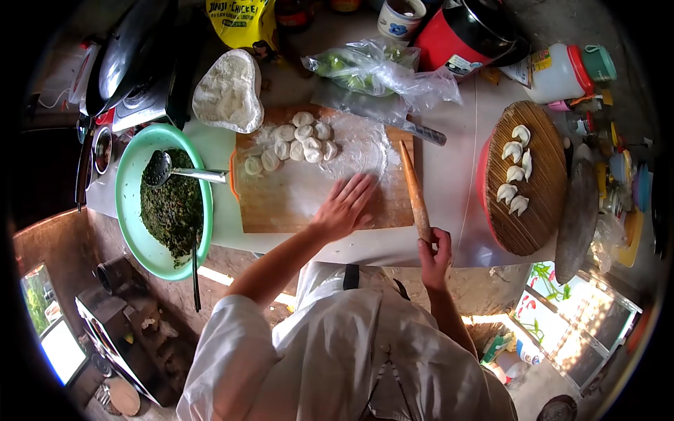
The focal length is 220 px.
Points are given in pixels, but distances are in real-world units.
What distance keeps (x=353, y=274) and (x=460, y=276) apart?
129.5 centimetres

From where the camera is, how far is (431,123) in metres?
0.46

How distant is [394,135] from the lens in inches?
17.50

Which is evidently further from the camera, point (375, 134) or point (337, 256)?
point (337, 256)

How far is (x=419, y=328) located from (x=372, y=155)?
34.7cm

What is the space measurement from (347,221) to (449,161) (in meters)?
0.30

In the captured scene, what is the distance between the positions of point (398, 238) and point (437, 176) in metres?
0.18

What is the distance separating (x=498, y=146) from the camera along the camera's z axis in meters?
0.34

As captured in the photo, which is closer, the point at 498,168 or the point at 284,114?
the point at 498,168

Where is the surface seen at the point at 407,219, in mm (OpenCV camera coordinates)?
(153, 32, 481)

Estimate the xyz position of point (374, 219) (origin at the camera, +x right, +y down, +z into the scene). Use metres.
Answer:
(0.075, 0.031, 0.479)

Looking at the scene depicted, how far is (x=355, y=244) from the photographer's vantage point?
50.8 cm

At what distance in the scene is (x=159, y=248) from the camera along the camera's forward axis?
0.44 m

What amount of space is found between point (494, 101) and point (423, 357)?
0.65m

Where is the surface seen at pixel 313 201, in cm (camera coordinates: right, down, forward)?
(-6.0, -0.9, 46.0)

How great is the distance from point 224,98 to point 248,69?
0.08 meters

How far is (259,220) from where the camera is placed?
46.7 cm

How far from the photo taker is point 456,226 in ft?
1.67

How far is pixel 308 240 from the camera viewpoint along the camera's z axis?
15.59 inches

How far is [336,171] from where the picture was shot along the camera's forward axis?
452 mm

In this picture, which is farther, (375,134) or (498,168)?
(375,134)
